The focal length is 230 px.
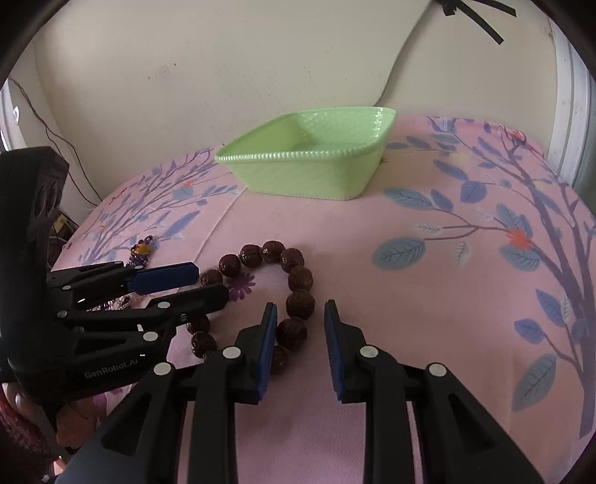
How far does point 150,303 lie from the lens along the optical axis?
0.107m

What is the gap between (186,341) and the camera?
0.139 m

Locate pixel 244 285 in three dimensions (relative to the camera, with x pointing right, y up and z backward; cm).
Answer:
(-3.9, -2.2, -15.9)

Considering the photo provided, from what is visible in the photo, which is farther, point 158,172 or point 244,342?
point 158,172

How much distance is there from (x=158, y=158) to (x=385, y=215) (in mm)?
548

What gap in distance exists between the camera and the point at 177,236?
22.9 cm

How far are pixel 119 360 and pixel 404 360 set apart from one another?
132 millimetres

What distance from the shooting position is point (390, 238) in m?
0.156

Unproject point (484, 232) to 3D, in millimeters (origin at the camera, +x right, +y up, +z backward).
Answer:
(145, 17, -135)

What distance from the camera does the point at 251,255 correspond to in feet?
0.535

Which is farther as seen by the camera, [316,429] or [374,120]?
[374,120]

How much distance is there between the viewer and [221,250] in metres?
0.193

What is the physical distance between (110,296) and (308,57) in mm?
386

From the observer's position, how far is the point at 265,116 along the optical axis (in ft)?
1.155

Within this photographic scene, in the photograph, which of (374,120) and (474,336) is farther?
(374,120)

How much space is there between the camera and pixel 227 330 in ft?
0.454

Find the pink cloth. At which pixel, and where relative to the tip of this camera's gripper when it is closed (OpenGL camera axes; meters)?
(429, 261), offset (0.085, 0.032, -0.005)

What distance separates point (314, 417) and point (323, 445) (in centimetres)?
1.6
